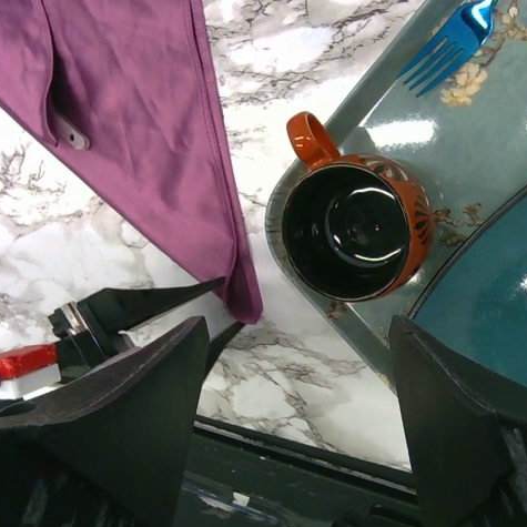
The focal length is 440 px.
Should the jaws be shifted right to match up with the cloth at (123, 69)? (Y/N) N
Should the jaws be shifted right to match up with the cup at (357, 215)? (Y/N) Y
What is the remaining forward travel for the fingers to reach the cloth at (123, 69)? 251 mm more.
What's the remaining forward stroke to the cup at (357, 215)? It's 114 mm.
